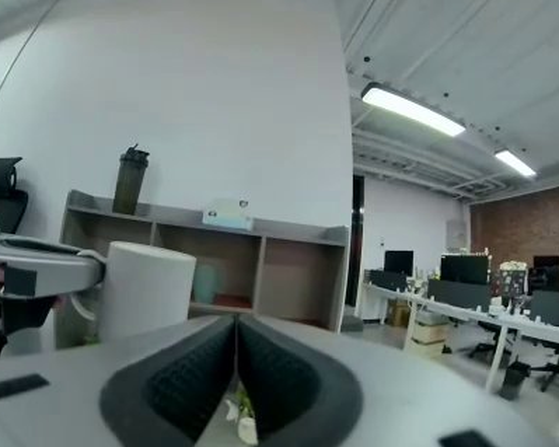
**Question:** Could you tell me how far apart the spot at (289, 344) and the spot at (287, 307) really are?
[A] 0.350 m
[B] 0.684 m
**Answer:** [B] 0.684 m

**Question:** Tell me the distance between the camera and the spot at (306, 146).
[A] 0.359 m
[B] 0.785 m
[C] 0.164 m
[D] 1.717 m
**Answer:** [B] 0.785 m

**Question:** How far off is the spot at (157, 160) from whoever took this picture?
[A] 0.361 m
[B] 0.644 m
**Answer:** [B] 0.644 m

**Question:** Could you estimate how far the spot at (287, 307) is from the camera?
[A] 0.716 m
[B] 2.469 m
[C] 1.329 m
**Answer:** [A] 0.716 m

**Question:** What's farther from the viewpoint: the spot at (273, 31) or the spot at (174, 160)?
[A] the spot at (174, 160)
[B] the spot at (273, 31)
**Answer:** [B] the spot at (273, 31)

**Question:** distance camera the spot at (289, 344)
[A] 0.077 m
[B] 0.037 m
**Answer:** [A] 0.077 m

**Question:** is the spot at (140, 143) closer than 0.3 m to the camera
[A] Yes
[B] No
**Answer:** [B] No

